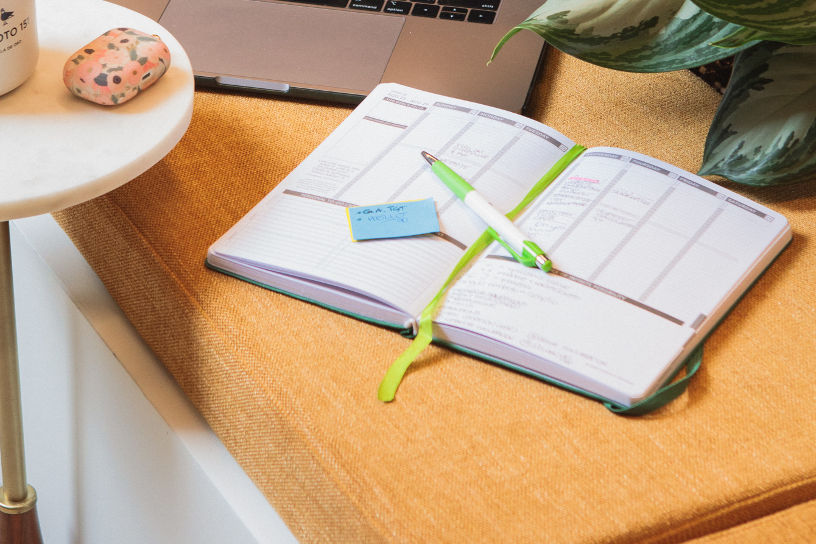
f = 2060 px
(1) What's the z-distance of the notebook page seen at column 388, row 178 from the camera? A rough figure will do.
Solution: 120 centimetres.
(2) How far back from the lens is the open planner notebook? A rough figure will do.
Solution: 111 centimetres.
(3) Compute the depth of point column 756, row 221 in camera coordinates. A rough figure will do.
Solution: 118 centimetres.
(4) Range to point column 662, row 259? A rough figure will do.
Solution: 114 centimetres.
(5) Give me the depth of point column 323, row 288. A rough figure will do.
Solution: 113 centimetres.
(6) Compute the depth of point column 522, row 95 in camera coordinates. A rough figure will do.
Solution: 128 centimetres.
